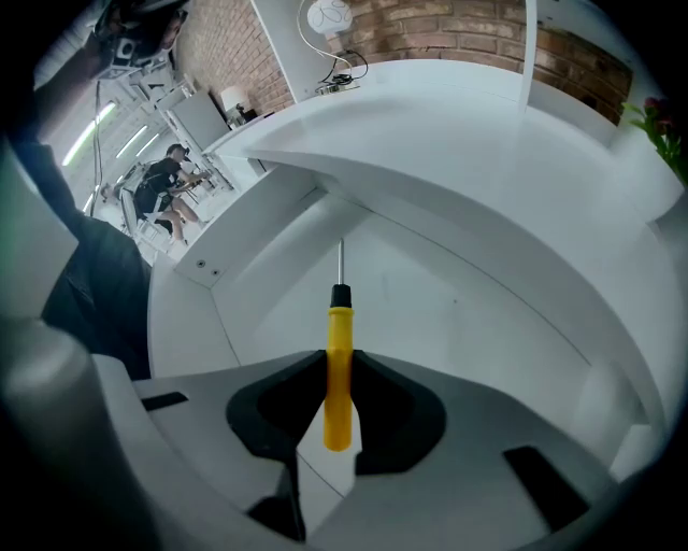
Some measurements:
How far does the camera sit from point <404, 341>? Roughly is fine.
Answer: 6 in
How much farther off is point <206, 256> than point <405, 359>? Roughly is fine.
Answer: 3 in
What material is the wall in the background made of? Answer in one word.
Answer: Brick
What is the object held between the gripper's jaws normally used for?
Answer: Turning screws
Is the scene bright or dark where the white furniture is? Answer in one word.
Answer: Bright
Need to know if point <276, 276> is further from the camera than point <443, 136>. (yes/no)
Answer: yes
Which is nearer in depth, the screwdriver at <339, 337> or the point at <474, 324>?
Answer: the screwdriver
